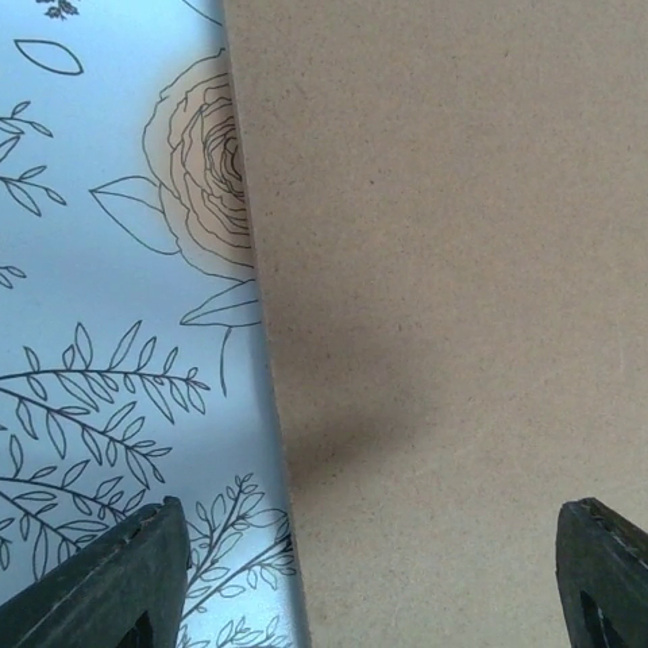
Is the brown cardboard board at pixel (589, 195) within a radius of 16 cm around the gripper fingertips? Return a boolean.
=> True
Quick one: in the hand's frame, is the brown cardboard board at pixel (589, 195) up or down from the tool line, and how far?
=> Up by 3.9 cm
